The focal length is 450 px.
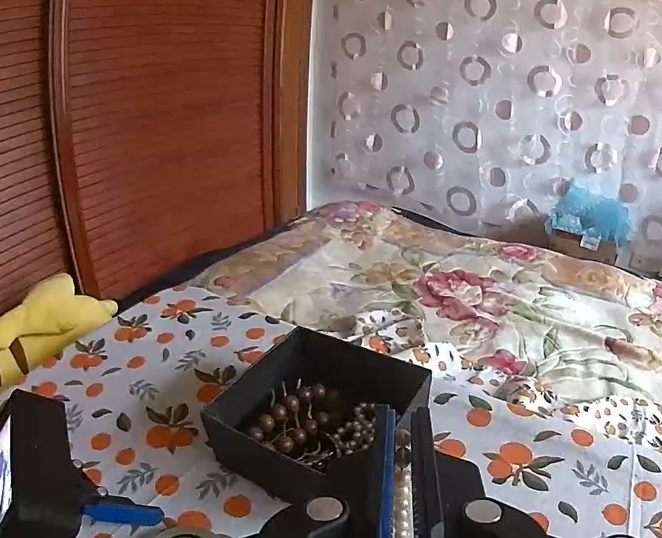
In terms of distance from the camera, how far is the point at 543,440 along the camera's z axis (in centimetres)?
32.3

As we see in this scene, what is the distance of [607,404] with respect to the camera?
27.26 inches

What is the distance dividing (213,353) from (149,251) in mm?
764

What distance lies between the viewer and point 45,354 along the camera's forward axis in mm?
650

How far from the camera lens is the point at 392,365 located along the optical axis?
34.8cm

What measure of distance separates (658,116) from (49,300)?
84.10 inches

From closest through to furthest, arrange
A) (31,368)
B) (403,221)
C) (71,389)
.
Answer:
(71,389)
(31,368)
(403,221)

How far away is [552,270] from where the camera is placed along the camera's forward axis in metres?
1.225

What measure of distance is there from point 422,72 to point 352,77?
38.1cm

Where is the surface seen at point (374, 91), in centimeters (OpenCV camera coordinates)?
(19.4, -89.8, 215.0)

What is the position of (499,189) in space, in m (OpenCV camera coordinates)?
(0.781, -0.386, 1.999)

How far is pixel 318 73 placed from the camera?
2.273 meters

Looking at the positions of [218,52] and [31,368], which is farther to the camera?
[218,52]

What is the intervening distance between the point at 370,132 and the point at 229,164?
1.138m

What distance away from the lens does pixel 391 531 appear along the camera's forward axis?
0.073 metres

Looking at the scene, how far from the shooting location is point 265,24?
1.231 m

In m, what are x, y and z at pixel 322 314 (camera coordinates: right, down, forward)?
(-0.020, 0.105, 1.041)

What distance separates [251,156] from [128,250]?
506 mm

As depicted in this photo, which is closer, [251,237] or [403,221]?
[251,237]

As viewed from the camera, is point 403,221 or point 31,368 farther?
point 403,221

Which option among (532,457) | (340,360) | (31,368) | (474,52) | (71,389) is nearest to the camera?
(532,457)

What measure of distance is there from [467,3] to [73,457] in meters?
2.138

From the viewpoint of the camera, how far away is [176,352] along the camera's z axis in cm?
45.8
